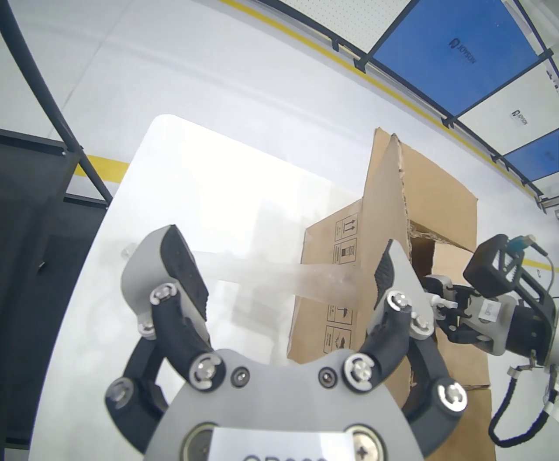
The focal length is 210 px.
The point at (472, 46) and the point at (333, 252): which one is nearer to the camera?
point at (333, 252)
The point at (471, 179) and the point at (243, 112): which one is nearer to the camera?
point at (243, 112)
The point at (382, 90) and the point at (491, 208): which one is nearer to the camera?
point at (382, 90)
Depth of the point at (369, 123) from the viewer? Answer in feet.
5.8
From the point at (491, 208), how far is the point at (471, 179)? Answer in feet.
1.7
